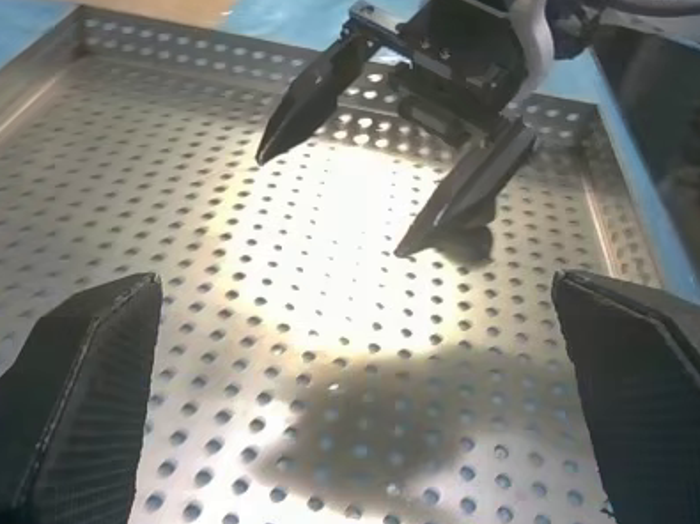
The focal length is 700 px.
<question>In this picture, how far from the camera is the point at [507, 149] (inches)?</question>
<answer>From where the picture was taken, the point at [507, 149] is about 11.8 in away.</answer>
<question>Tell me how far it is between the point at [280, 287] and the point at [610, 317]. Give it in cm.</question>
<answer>The estimated distance from the point at [610, 317] to the point at [280, 287] is 27.7 cm.</answer>
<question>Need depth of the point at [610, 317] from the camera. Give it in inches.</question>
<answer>The point at [610, 317] has a depth from the camera of 3.6 in.</answer>
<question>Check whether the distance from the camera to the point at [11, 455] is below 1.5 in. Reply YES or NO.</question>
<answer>NO</answer>
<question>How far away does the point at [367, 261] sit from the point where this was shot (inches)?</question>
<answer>In camera coordinates, the point at [367, 261] has a depth of 15.3 in.</answer>
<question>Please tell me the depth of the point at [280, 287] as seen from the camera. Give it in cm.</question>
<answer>The z-distance from the camera to the point at [280, 287] is 35.9 cm.</answer>
